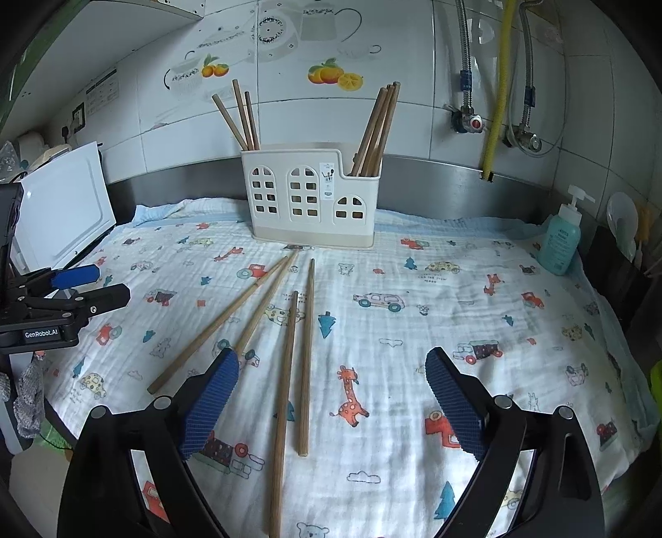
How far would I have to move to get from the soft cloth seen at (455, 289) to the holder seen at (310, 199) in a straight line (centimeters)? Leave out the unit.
22.0
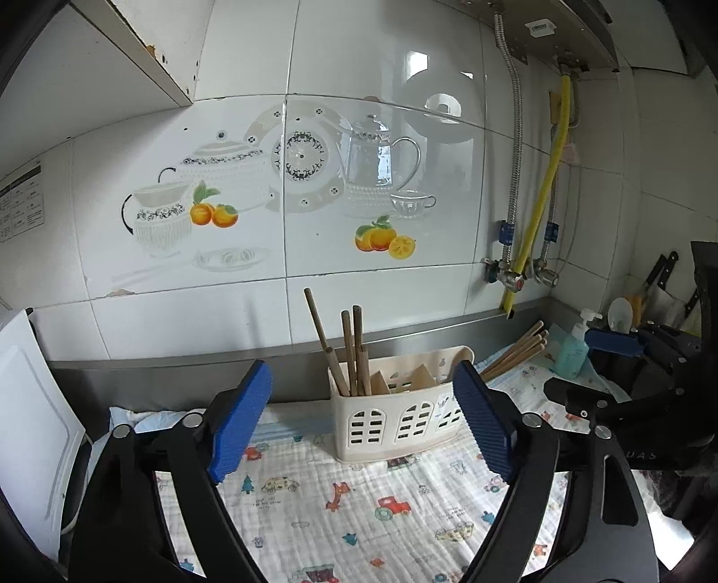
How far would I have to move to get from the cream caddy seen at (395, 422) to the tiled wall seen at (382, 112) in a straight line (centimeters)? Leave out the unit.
40.7
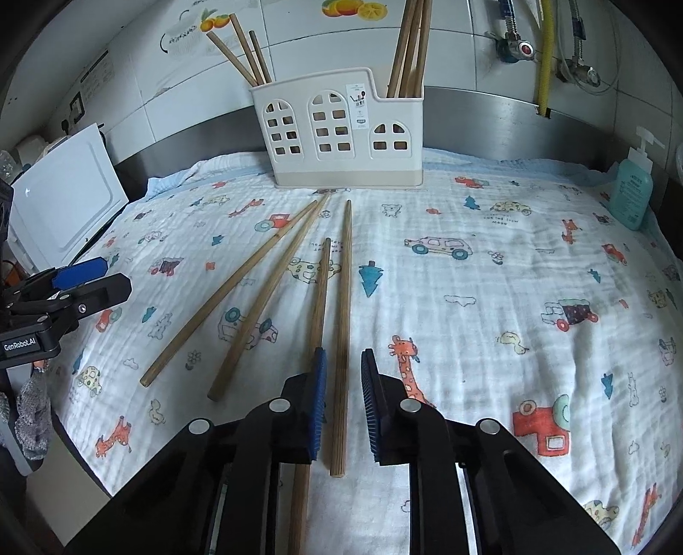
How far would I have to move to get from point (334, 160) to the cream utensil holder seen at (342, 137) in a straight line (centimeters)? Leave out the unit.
3.0
